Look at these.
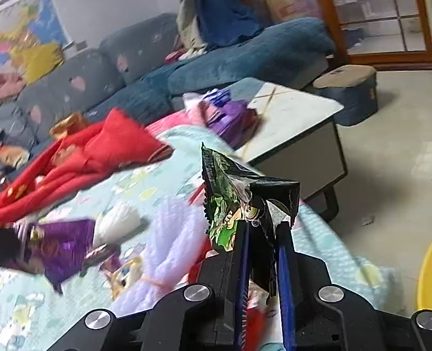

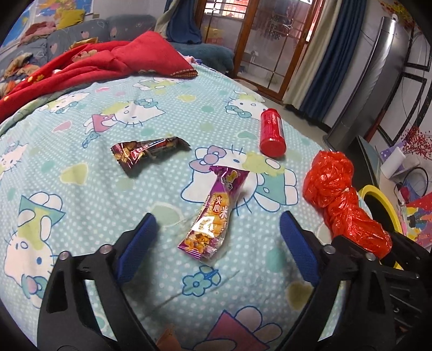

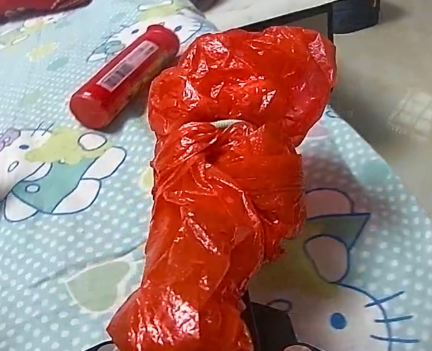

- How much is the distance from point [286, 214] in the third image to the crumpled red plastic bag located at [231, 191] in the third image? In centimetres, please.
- 1.8 cm
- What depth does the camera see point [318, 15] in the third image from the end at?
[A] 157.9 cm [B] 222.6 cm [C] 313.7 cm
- B
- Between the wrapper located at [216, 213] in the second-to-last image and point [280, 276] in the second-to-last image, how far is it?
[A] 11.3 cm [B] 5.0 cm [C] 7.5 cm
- C
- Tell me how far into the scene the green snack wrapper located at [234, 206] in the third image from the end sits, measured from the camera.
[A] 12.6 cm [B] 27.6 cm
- A
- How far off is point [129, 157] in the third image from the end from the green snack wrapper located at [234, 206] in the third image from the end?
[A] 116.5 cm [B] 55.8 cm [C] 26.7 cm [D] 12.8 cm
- B
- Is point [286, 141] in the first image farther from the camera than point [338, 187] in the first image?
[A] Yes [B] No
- B
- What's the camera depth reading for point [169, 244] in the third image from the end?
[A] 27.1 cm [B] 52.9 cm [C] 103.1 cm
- A
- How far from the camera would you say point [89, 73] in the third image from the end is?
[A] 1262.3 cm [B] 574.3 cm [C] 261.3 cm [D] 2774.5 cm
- C
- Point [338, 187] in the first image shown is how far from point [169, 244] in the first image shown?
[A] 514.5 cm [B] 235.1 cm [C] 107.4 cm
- C
